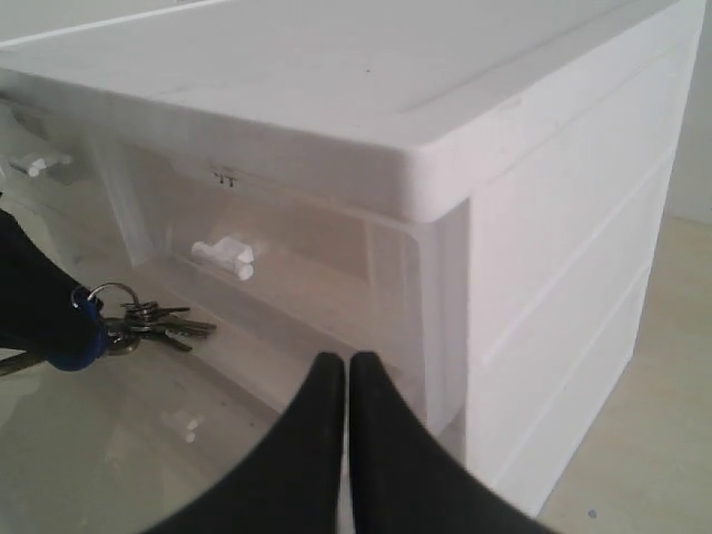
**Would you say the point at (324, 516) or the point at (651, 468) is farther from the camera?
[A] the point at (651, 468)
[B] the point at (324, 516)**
A

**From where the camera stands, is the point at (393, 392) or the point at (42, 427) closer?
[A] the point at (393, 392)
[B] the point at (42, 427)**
A

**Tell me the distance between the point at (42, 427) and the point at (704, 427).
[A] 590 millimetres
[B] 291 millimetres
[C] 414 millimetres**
C

